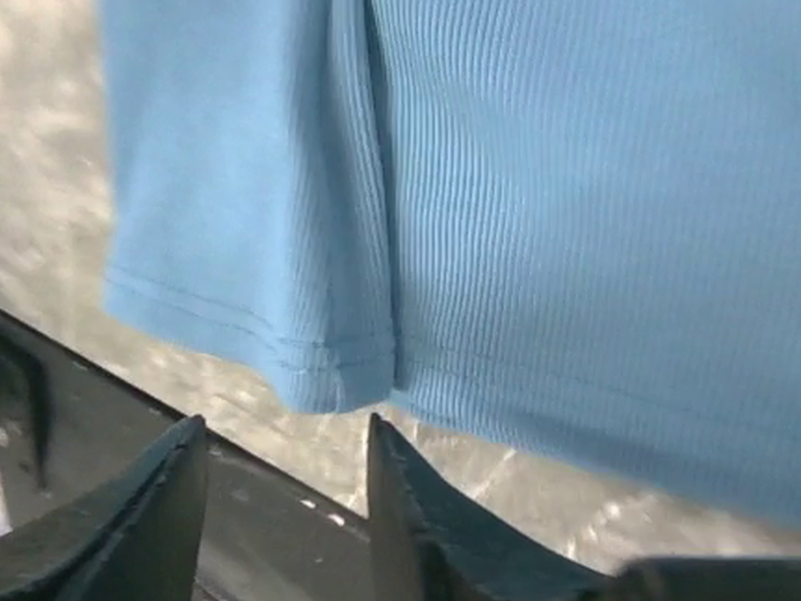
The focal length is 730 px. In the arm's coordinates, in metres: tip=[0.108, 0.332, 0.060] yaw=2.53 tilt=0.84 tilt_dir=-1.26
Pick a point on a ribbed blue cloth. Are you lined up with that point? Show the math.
Ribbed blue cloth: pixel (532, 175)
Going straight down, the gripper lands at: (421, 365)
Gap right in the image ≈ 0.023 m
Gap up in the image ≈ 0.049 m
Image right, in the arm's axes = (cos(yaw), sin(yaw)) = (cos(2.53), sin(2.53)) = (-0.819, 0.574)
Image up, in the arm's axes = (-sin(yaw), cos(yaw)) = (-0.574, -0.819)
Move = gap right × image right + gap up × image up = 0.023 × (-0.819, 0.574) + 0.049 × (-0.574, -0.819) = (-0.047, -0.027) m
Goal = tip + move = (0.108, 0.332) + (-0.047, -0.027) = (0.061, 0.305) m
Distance to move = √((-0.047)² + (-0.027)²) = 0.054 m
Lined up (within 0.02 m)? 0.054 ≥ 0.02, so no
